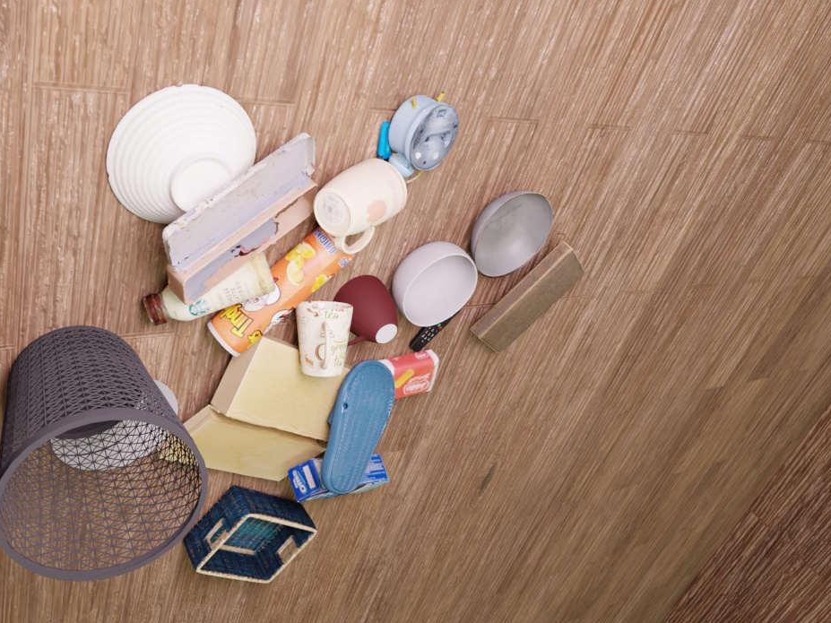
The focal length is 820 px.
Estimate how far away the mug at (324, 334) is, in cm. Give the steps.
Edges: (324, 301), (324, 377)
Real size parallel to the image plane ~ 10.7 cm
Size in the image = 377 - 301 = 76 px
Depth = focal length * real size / size in the image = 820 * 10.7 / 76 = 115.4 cm
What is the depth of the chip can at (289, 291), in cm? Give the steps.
Edges: (218, 342), (334, 244)
Real size parallel to the image plane ~ 20.5 cm
Size in the image = sqrt((334 - 218)**2 + (342 - 244)**2) = 152 px
Depth = focal length * real size / size in the image = 820 * 20.5 / 152 = 110.6 cm
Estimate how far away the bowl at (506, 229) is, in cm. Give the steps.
Edges: (511, 192), (511, 273)
Real size parallel to the image plane ~ 12.4 cm
Size in the image = 273 - 192 = 81 px
Depth = focal length * real size / size in the image = 820 * 12.4 / 81 = 125.5 cm
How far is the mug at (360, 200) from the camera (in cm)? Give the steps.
Edges: (326, 234), (394, 166)
Real size parallel to the image plane ~ 12.3 cm
Size in the image = sqrt((394 - 326)**2 + (234 - 166)**2) = 96 px
Depth = focal length * real size / size in the image = 820 * 12.3 / 96 = 105.1 cm
